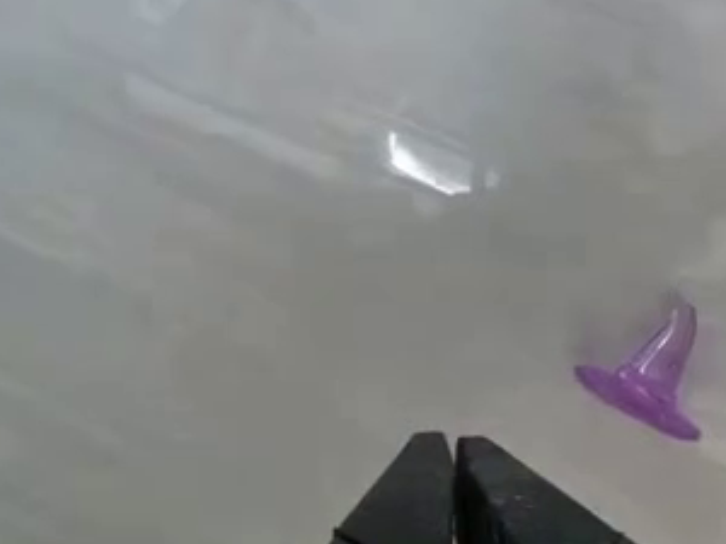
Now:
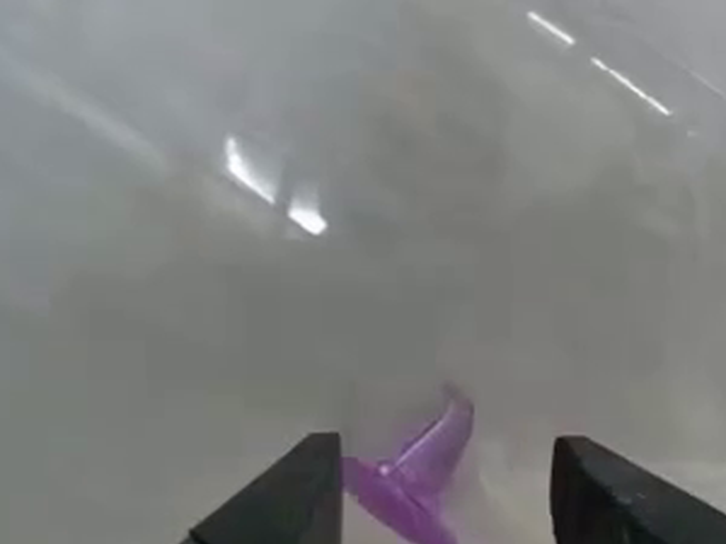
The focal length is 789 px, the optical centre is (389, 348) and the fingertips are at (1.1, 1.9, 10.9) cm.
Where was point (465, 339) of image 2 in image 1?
[676, 252]
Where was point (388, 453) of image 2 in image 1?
[625, 359]
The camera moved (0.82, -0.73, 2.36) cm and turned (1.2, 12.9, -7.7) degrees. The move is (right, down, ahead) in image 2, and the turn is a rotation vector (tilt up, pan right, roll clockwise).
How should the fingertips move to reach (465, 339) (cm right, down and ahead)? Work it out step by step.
Same point in image 1: (676, 252)
Lens distortion: small
Without the rotation = (676, 252) rotated by (-1.2, -12.9, 7.7) degrees = (496, 299)
Shift in y = 299 − 339 = -40 px
Pixels from centre = 299 − 348 = -49 px
Depth = (focal length × move down − pixels from centre × move ahead) / shift = (789 × (-0.73) − (-49) × 2.36) / (-40) = (-575.97 − (-115.64)) / (-40) = -460.33 / (-40) = 11.5 cm
Right of the camera = (x − centre x) × depth / focal length = (465 − 389) × 11.5 / 789 = 1.1 cm
Down from the camera = (y − centre y) × depth / focal length = (339 − 348) × 11.5 / 789 = -0.1 cm
Offset = (right, down, depth) − fingertips = (1.1, -0.1, 11.5) − (1.1, 1.9, 10.9) = (0.0, -2.0, 0.6) cm
Would the fingertips close on that exact spot? maybe
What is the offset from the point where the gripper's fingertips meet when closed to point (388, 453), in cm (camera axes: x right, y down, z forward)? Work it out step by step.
Same point in image 1: (625, 359)
Lens distortion: small
Without the rotation = (625, 359) rotated by (-1.2, -12.9, 7.7) degrees = (437, 393)
Shift in y = 393 − 453 = -60 px
Pixels from centre = 393 − 348 = 45 px
Depth = (focal length × move down − pixels from centre × move ahead) / shift = (789 × (-0.73) − 45 × 2.36) / (-60) = (-575.97 − 106.2) / (-60) = -682.17 / (-60) = 11.4 cm
Right of the camera = (x − centre x) × depth / focal length = (388 − 389) × 11.4 / 789 = 0.0 cm
Down from the camera = (y − centre y) × depth / focal length = (453 − 348) × 11.4 / 789 = 1.5 cm
Offset = (right, down, depth) − fingertips = (0.0, 1.5, 11.4) − (1.1, 1.9, 10.9) = (-1.1, -0.4, 0.5) cm
Would the fingertips close on that exact spot? maybe
